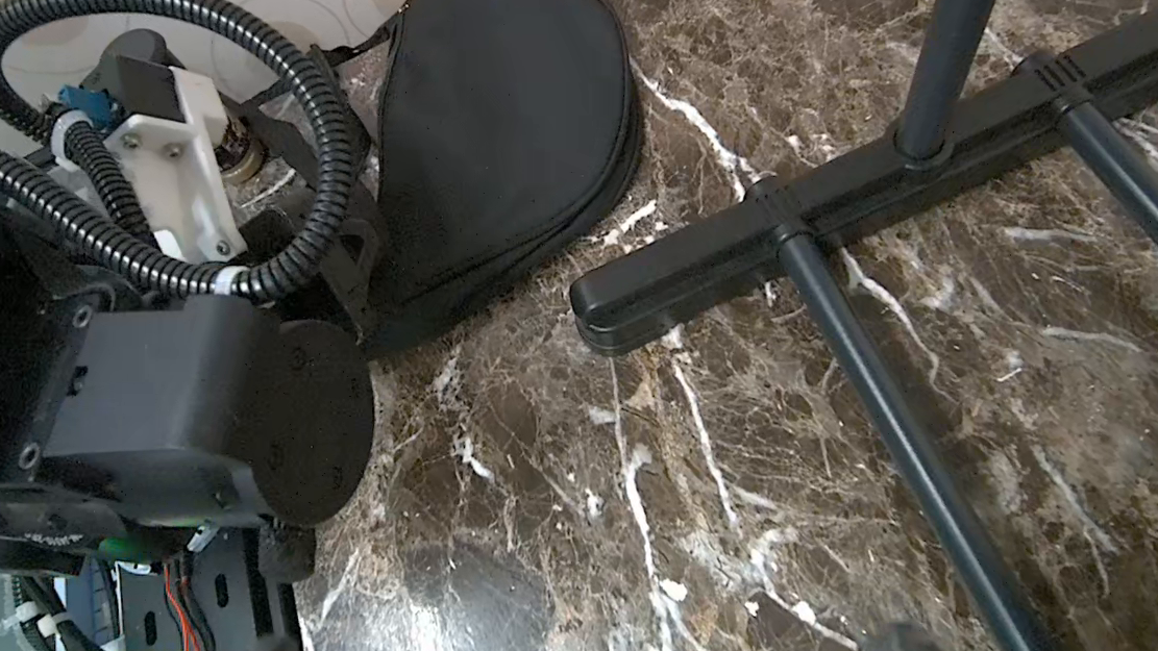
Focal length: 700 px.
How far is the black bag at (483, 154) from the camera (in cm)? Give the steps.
Physical span ~ 16.6 cm
Endpoints: (381, 168), (641, 134)
Span in pixels = sqrt((641 - 381)**2 + (168 - 134)**2) = 262 px
Depth = focal length * physical span / span in pixels = 700 * 16.6 / 262 = 44.4 cm
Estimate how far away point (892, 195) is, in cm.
36.0
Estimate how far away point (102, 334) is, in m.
0.19
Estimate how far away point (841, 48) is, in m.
0.44
